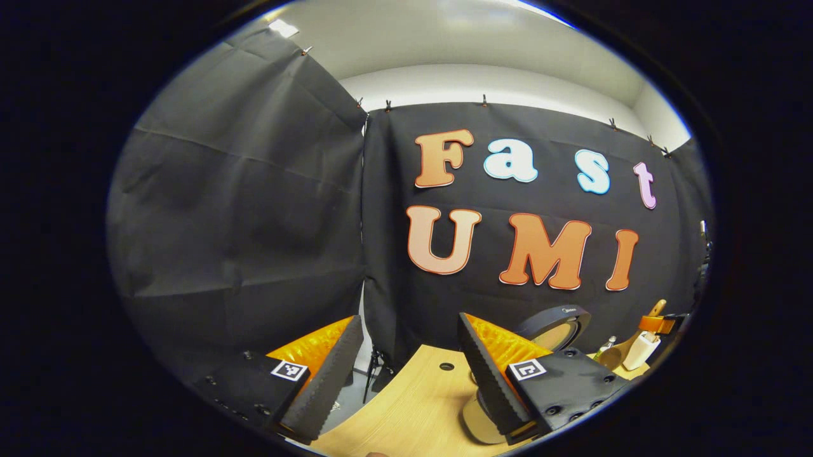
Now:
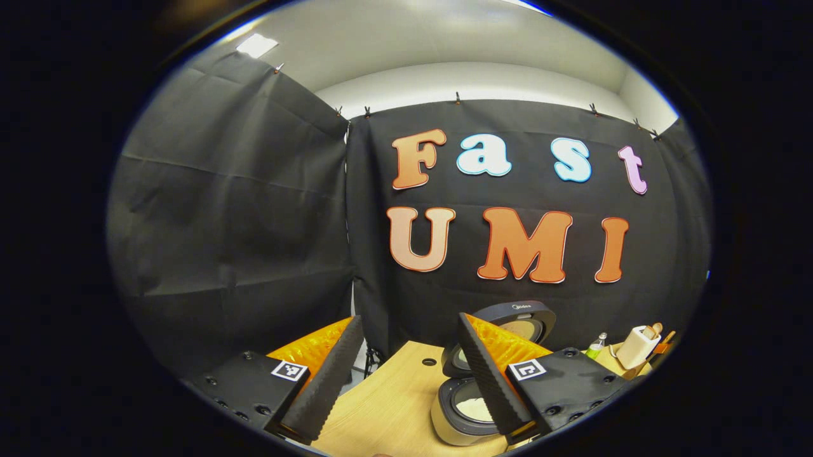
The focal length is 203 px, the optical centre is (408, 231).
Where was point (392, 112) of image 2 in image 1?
[416, 108]
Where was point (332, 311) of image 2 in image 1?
[340, 314]
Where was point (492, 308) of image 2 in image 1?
[545, 313]
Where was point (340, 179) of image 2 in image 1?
[357, 172]
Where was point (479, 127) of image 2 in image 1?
[506, 131]
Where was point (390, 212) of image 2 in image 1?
[410, 211]
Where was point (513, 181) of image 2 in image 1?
[539, 188]
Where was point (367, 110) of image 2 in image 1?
[388, 104]
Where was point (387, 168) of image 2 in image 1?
[409, 165]
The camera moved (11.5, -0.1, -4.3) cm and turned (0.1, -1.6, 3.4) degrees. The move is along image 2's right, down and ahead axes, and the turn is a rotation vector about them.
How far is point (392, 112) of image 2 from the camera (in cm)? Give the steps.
Match in image 1: (416, 108)
Lens distortion: too large to triangulate
Depth by eye ≈ 96.5 cm
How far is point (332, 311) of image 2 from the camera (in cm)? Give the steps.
Match in image 1: (340, 314)
Lens distortion: too large to triangulate
Depth by eye ≈ 87.1 cm
